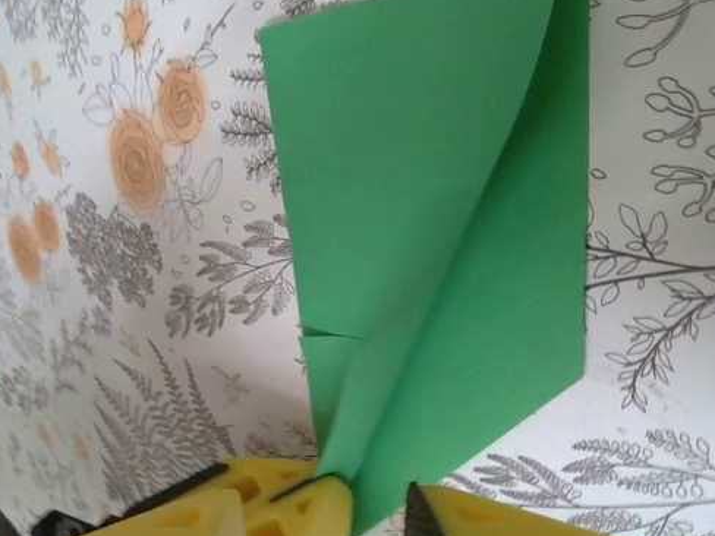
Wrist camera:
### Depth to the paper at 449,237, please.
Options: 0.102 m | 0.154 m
0.154 m

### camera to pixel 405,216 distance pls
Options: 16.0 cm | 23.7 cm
16.0 cm

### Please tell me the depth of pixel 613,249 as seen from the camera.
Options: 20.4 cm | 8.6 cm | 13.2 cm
13.2 cm

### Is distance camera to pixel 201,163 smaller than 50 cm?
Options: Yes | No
Yes

